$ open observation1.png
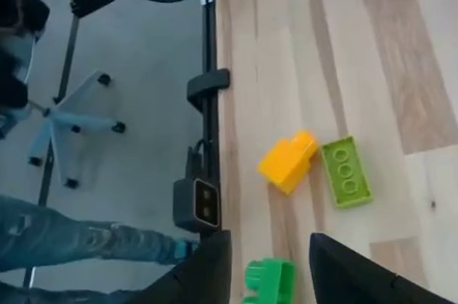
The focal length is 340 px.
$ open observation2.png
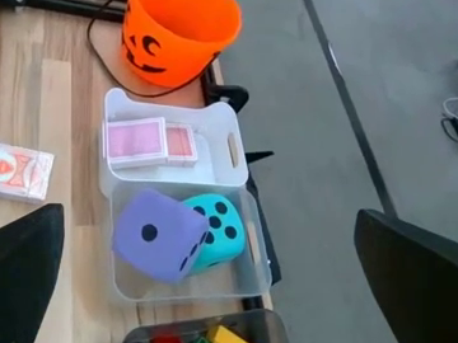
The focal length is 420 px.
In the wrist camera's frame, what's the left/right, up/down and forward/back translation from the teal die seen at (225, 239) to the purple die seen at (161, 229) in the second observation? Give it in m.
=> 0.076 left, 0.027 up, 0.080 back
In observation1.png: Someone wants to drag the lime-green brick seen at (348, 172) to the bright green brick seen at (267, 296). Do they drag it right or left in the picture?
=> left
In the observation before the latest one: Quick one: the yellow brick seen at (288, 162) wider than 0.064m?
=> No.
